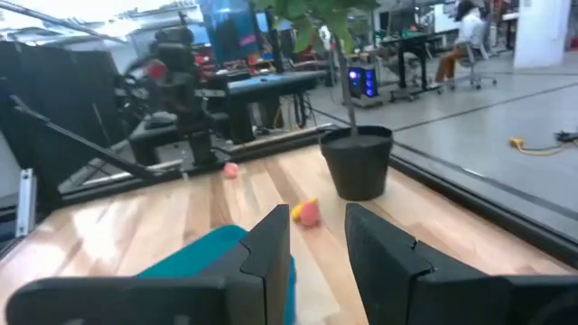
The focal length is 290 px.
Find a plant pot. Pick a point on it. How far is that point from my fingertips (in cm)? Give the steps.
Where the fingertips would meet: pixel (318, 213), depth ≈ 10.9 cm
Plant pot: pixel (356, 154), depth ≈ 44.1 cm
Forward = object depth - fingertip depth = 44.1 - 10.9 = 33.2 cm
Right of the fingertips ≈ 8.9 cm
Down from the fingertips ≈ -3.2 cm
Distance = sqrt(forward^2 + right^2 + down^2) = sqrt(33.2^2 + 8.9^2 + (-3.2)^2) = 34.5 cm
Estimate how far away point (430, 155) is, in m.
2.628
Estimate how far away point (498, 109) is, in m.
3.484
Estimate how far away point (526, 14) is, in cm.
437.2
